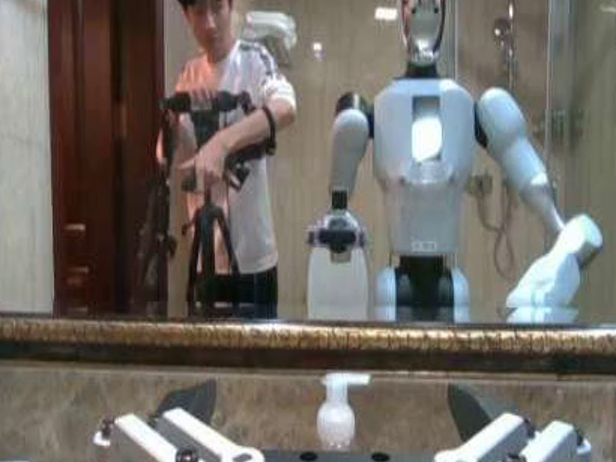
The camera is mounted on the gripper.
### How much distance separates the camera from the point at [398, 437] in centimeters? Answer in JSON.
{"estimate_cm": 52.1}

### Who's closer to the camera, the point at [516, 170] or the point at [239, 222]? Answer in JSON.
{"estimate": "point at [516, 170]"}

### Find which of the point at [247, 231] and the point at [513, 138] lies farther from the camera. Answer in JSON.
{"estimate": "point at [247, 231]"}

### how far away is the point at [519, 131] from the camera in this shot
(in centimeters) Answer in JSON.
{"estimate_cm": 83.4}

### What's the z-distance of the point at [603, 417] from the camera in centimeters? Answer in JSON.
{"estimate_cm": 52.1}

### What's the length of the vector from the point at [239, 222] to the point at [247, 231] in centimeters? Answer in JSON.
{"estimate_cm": 2.5}

